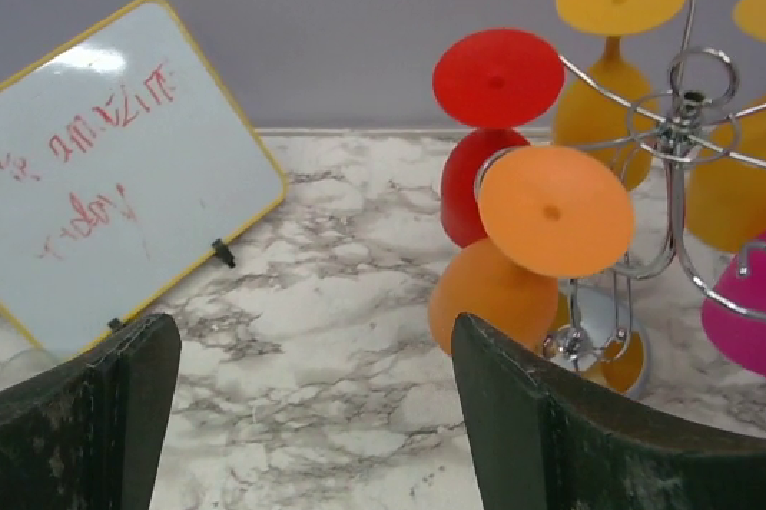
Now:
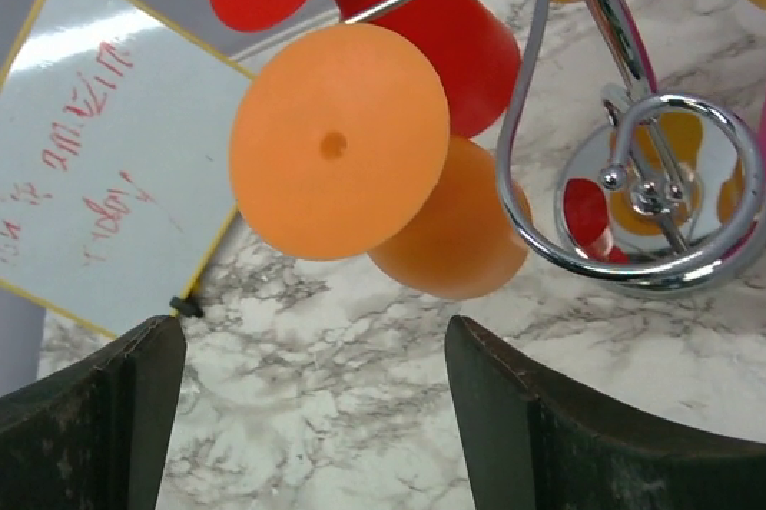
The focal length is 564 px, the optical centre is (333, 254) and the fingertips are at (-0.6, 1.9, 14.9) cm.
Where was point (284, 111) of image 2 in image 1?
[525, 182]
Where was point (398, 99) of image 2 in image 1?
[600, 200]
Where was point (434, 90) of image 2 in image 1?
[624, 204]
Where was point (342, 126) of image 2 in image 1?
[560, 204]
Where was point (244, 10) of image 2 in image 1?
[463, 110]
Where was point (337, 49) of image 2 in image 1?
[559, 158]
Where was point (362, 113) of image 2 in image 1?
[576, 201]
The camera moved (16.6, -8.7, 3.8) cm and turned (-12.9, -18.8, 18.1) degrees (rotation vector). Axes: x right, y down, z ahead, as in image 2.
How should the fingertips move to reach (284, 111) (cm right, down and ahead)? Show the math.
Same point in image 1: (525, 182)
Lens distortion: small
With the camera's turn undone = (525, 182) rotated by (12.9, 18.8, -18.1) degrees = (724, -88)
Disparity in x = 724 − 284 = 440 px
Pixels from centre = 724 − 333 = 391 px
Depth = (focal length × move right − pixels from centre × move ahead) ÷ disparity = (564 × 16.6 − 391 × 3.8) ÷ 440 = (9362.4 − 1485.8) ÷ 440 = 7876.6 ÷ 440 = 17.9 cm
Right of the camera = (x − centre x) × depth ÷ focal length = (284 − 333) × 17.9 ÷ 564 = -1.6 cm
Down from the camera = (y − centre y) × depth ÷ focal length = (111 − 254) × 17.9 ÷ 564 = -4.5 cm
Offset = (right, down, depth) − fingertips = (-1.6, -4.5, 17.9) − (-0.6, 1.9, 14.9) = (-1.0, -6.4, 3.0) cm
Between the fingers? no
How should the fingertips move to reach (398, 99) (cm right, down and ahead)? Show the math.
Same point in image 1: (600, 200)
Lens distortion: small
With the camera's turn undone = (600, 200) rotated by (12.9, 18.8, -18.1) degrees = (844, -112)
Disparity in x = 844 − 398 = 446 px
Pixels from centre = 844 − 333 = 511 px
Depth = (focal length × move right − pixels from centre × move ahead) ÷ disparity = (564 × 16.6 − 511 × 3.8) ÷ 446 = (9362.4 − 1941.8) ÷ 446 = 7420.6 ÷ 446 = 16.6 cm
Right of the camera = (x − centre x) × depth ÷ focal length = (398 − 333) × 16.6 ÷ 564 = 1.9 cm
Down from the camera = (y − centre y) × depth ÷ focal length = (99 − 254) × 16.6 ÷ 564 = -4.6 cm
Offset = (right, down, depth) − fingertips = (1.9, -4.6, 16.6) − (-0.6, 1.9, 14.9) = (2.5, -6.5, 1.7) cm
Between the fingers? no
